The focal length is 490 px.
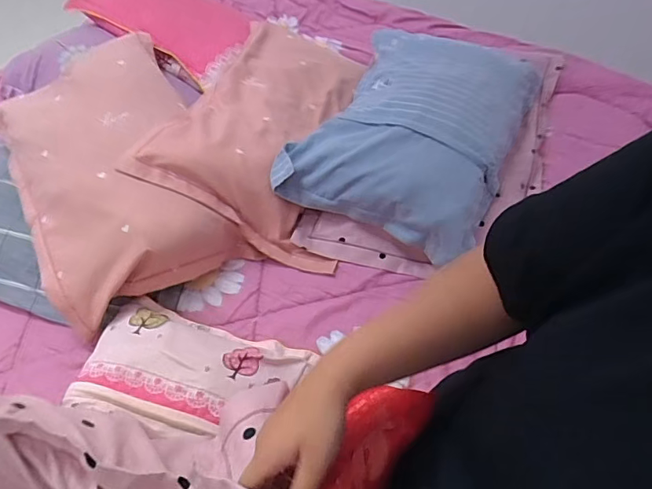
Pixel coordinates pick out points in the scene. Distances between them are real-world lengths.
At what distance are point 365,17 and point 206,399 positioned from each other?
115.7 cm

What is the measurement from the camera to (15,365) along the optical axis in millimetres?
916

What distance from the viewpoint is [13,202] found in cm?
102.3

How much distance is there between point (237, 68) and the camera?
1.109 m

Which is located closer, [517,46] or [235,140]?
[235,140]

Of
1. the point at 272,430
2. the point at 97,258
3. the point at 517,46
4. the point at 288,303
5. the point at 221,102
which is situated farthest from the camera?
the point at 517,46

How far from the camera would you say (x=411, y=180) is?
2.996 ft

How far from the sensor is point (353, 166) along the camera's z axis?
3.067 feet

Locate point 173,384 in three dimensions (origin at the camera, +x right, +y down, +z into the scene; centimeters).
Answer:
(-24.5, 22.5, 78.1)

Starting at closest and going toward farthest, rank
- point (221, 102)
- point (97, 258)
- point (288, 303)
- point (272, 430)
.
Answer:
point (272, 430) < point (97, 258) < point (288, 303) < point (221, 102)

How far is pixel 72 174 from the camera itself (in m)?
0.916

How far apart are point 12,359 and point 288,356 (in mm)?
529

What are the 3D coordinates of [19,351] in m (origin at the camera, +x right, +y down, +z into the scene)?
(-0.587, 0.205, 0.932)

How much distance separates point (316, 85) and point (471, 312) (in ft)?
2.880

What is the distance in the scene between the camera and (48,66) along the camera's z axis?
4.015ft

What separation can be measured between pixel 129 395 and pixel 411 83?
2.584ft

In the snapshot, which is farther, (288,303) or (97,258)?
(288,303)

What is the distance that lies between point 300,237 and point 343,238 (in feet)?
0.302

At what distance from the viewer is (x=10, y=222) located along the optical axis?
1.006 m

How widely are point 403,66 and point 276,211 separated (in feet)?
1.418

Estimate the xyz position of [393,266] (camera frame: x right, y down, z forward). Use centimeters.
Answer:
(13.6, 4.3, 97.3)

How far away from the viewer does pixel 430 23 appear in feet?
4.393

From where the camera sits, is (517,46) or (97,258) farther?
(517,46)
